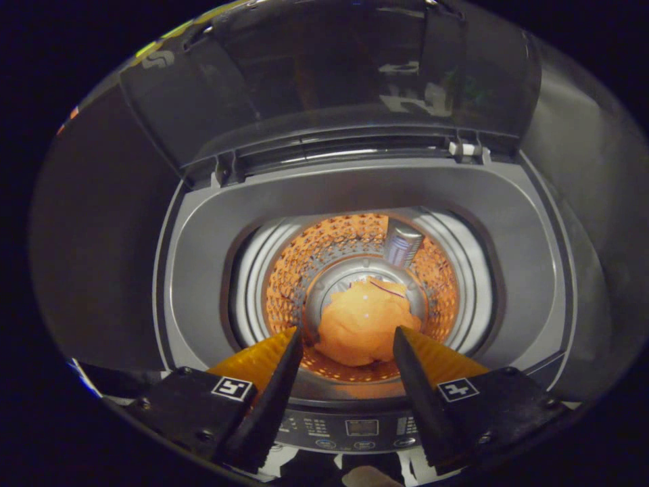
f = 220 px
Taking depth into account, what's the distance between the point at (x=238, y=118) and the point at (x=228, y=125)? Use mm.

13

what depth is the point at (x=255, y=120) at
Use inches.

6.8

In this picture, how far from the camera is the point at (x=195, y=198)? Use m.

0.206

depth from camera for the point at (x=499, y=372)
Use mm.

54

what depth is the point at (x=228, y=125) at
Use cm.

17.3

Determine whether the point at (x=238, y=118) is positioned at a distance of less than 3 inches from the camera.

no

